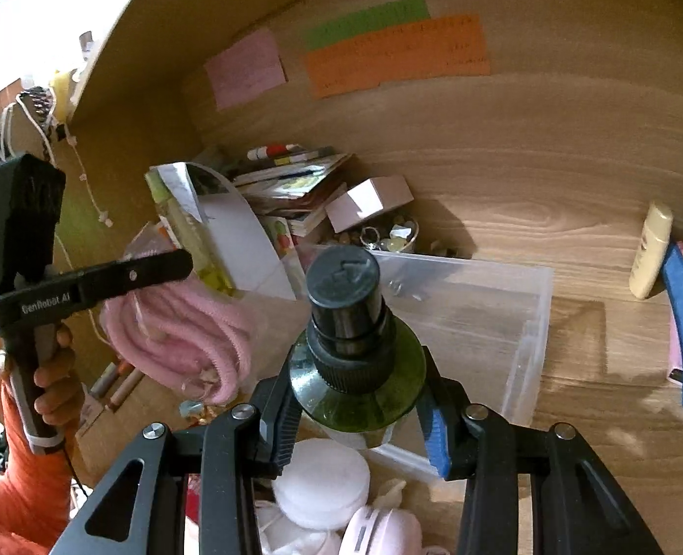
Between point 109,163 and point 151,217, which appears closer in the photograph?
point 109,163

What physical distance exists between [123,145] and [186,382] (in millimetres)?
402

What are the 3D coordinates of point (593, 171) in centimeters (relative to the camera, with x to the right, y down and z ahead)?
(24.7, -10.6, 20.9)

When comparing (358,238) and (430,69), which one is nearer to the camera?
(430,69)

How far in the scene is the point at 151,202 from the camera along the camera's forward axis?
0.410 metres

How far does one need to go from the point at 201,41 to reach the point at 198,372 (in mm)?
370

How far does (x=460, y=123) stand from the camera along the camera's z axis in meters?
0.263

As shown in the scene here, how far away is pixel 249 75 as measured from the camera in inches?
13.26

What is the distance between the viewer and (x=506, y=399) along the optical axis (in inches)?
7.86

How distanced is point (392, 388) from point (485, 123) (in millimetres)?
280

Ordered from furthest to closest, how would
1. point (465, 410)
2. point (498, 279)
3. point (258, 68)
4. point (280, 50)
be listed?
point (258, 68), point (280, 50), point (498, 279), point (465, 410)

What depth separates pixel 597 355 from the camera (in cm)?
19.1

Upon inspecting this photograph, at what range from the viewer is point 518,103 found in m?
0.216

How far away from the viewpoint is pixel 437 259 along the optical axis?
242mm

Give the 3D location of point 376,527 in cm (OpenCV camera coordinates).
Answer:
(1.6, 12.9, 11.7)

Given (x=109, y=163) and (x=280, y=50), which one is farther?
(x=109, y=163)

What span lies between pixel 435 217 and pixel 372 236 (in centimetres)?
8.8

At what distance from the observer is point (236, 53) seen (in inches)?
12.55

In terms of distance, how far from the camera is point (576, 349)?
0.205 m

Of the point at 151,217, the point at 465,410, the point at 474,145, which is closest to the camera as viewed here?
the point at 465,410

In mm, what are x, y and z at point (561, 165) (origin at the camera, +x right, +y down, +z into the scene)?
(216, -113, 228)

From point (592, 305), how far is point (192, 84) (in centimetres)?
63.7

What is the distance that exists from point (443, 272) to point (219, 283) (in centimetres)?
33.1
